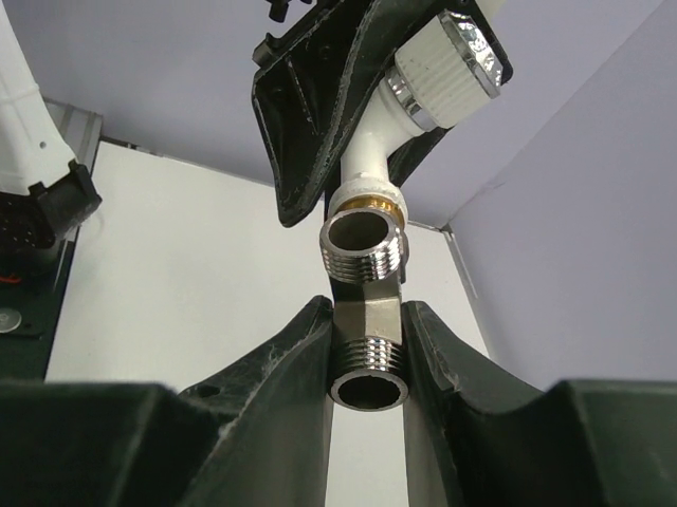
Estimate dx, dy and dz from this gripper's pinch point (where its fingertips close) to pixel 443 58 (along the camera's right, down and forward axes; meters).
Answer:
(0.027, -0.088, 0.011)

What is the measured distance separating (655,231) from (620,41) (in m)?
0.34

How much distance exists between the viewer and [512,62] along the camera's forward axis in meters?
0.74

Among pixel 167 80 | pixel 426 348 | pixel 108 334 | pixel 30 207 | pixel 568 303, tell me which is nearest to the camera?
pixel 426 348

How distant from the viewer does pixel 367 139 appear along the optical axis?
0.18 metres

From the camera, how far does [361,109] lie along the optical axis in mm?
181

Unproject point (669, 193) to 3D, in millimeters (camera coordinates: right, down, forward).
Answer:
(491, -89, 632)

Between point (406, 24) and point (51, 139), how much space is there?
0.39 meters

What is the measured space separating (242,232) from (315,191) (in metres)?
0.59

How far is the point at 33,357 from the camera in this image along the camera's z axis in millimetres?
495

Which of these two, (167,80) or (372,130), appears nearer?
(372,130)

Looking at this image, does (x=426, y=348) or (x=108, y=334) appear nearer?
(x=426, y=348)

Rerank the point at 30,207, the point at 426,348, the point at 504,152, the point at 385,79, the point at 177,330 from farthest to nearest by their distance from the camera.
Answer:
the point at 504,152 → the point at 177,330 → the point at 30,207 → the point at 385,79 → the point at 426,348

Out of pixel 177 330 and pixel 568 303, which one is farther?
pixel 568 303

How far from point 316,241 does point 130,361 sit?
1.225 ft

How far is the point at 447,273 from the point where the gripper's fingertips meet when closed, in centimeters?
84.5

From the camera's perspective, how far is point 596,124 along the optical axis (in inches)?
29.76

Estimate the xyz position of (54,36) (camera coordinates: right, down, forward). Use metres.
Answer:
(-0.377, -0.291, 0.637)

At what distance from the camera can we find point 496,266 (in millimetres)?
919

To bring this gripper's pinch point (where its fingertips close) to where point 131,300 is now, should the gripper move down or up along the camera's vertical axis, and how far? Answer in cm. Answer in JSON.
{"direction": "down", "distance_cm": 4.1}

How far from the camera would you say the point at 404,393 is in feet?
0.37

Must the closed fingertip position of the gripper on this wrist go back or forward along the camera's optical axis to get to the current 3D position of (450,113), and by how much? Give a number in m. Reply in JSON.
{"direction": "forward", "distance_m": 0.022}

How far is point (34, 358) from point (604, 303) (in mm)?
769

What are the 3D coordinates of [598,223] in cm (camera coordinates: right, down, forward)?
(43.6, -5.1, 72.8)

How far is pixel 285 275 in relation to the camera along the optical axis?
2.424 feet

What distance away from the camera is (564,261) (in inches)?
30.56

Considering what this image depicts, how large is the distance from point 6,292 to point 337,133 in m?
0.50
